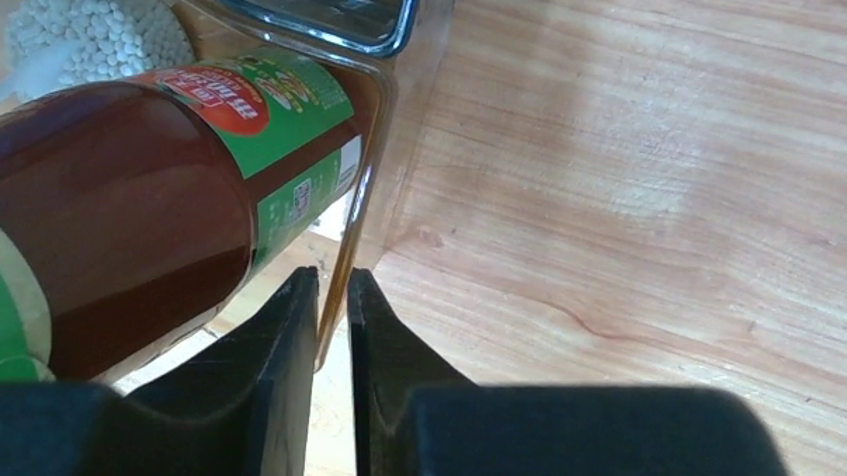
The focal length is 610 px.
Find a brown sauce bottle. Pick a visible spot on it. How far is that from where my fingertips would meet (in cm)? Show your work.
Where the fingertips would meet: at (332, 284), depth ≈ 14.9 cm
Brown sauce bottle: at (103, 176), depth ≈ 9.2 cm
Forward = object depth - fingertip depth = 9.2 - 14.9 = -5.7 cm
Right of the fingertips ≈ -3.3 cm
Down from the fingertips ≈ -2.4 cm
Distance = √(forward² + right² + down²) = √((-5.7)² + (-3.3)² + (-2.4)²) = 7.0 cm
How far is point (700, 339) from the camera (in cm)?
18.1
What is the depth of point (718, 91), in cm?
15.8
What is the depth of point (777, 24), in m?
0.149
